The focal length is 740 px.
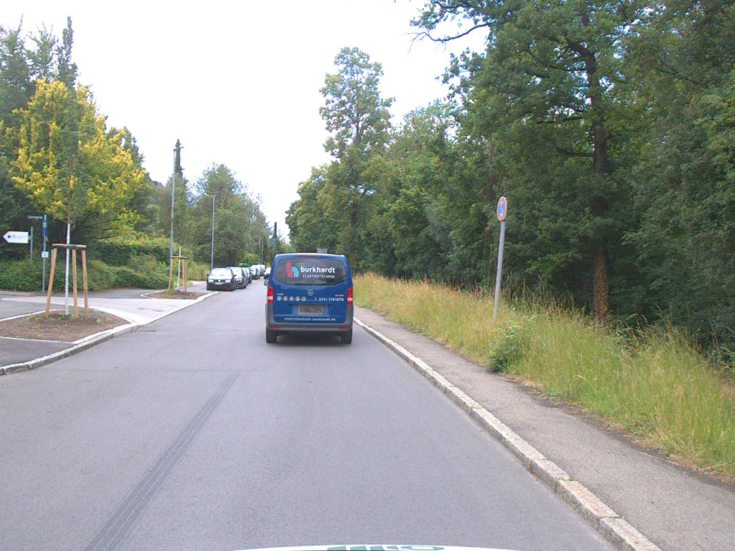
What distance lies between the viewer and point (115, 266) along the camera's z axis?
42840 mm

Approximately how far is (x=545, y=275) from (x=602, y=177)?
3888 millimetres

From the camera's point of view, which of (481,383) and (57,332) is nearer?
(481,383)

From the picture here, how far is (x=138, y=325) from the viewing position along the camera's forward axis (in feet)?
69.0

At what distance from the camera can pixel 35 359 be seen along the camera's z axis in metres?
13.0

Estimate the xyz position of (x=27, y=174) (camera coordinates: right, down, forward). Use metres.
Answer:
(-14.76, -4.17, 31.82)

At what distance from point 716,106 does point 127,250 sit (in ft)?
111

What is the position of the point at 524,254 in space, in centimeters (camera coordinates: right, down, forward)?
(595, -75, 2829)

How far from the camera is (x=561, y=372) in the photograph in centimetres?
1000

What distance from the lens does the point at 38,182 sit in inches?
1245

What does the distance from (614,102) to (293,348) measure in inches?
749

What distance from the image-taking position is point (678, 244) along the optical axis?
23.1 m

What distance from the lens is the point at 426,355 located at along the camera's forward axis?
47.6 feet

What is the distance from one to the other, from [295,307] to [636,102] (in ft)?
62.9

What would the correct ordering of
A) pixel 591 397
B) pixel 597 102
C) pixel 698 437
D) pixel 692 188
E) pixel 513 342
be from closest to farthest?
pixel 698 437
pixel 591 397
pixel 513 342
pixel 692 188
pixel 597 102

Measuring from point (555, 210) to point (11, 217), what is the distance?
22.7m

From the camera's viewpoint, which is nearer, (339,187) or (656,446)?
(656,446)

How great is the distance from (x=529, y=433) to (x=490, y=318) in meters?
7.63

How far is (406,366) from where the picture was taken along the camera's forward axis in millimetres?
13191

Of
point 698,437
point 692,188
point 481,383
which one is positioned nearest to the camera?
point 698,437

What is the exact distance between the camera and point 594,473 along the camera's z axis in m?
6.00

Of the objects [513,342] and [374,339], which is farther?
[374,339]

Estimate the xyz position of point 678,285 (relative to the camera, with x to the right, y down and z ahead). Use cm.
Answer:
(941, 28, 2270)
